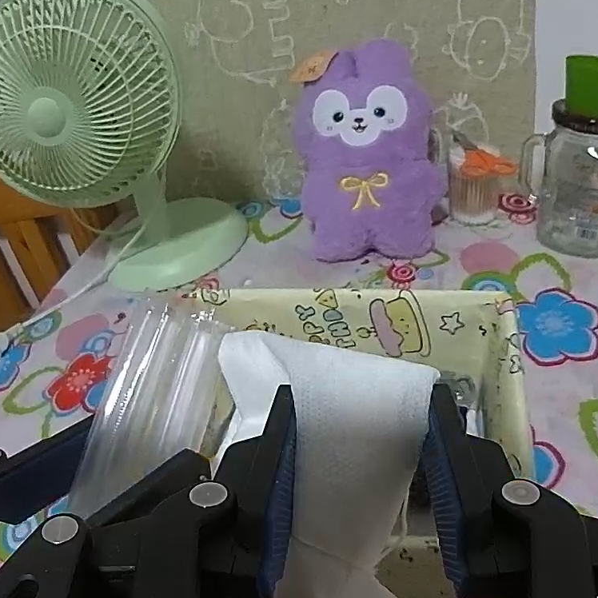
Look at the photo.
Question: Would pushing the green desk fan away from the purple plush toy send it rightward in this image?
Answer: no

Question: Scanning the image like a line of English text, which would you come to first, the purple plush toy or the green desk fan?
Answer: the green desk fan

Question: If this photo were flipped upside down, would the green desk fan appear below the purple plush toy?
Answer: yes

